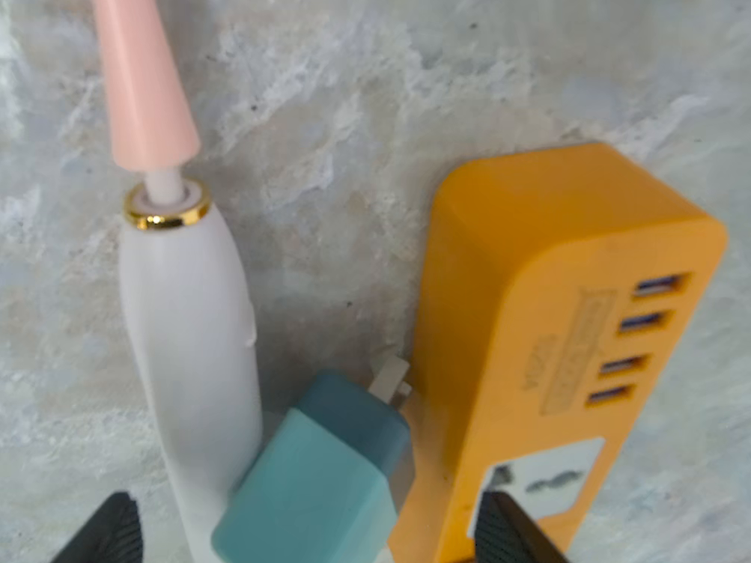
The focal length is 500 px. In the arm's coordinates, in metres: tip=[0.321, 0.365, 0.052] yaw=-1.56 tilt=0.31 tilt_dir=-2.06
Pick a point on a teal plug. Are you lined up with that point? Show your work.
Teal plug: at (299, 538)
Spot straight below the gripper: (299, 442)
Error right in the picture ≈ -0.003 m
Error up in the picture ≈ -0.011 m
Picture right, in the arm's axes = (cos(yaw), sin(yaw)) = (cos(-1.56), sin(-1.56)) = (0.011, -1.000)
Picture up, in the arm's axes = (-sin(yaw), cos(yaw)) = (1.000, 0.011)
Move = error right · picture right + error up · picture up = -0.003 · (0.011, -1.000) + (-0.011) · (1.000, 0.011) = (-0.011, 0.003) m
Target = tip + move = (0.321, 0.365) + (-0.011, 0.003) = (0.310, 0.368) m
Length of the move = √((-0.011)² + 0.003²) = 0.011 m
Lined up (within 0.02 m)? 0.011 < 0.02, so yes
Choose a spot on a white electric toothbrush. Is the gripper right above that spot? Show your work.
White electric toothbrush: at (179, 263)
Spot straight below the gripper: (299, 442)
Error right in the picture ≈ -0.019 m
Error up in the picture ≈ 0.044 m
Picture right, in the arm's axes = (cos(yaw), sin(yaw)) = (cos(-1.56), sin(-1.56)) = (0.011, -1.000)
Picture up, in the arm's axes = (-sin(yaw), cos(yaw)) = (1.000, 0.011)
Move = error right · picture right + error up · picture up = -0.019 · (0.011, -1.000) + 0.044 · (1.000, 0.011) = (0.044, 0.019) m
Target = tip + move = (0.321, 0.365) + (0.044, 0.019) = (0.365, 0.384) m
Length of the move = √(0.044² + 0.019²) = 0.048 m
Lined up (within 0.02 m)? 0.048 ≥ 0.02, so no
